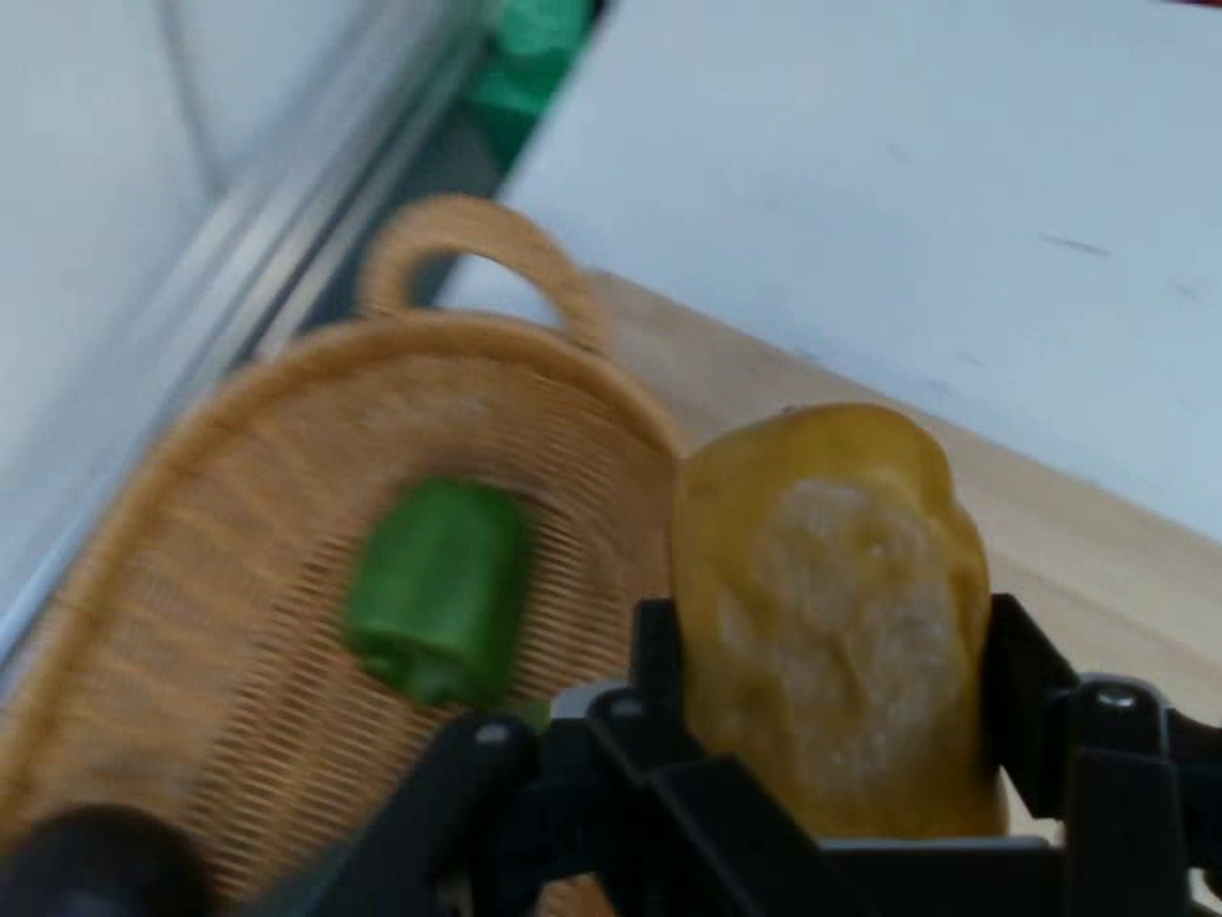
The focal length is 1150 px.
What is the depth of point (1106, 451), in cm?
49.3
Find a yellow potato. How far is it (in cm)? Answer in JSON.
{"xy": [842, 593], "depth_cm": 15.9}
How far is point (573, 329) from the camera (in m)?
0.473
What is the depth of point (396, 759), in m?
0.464
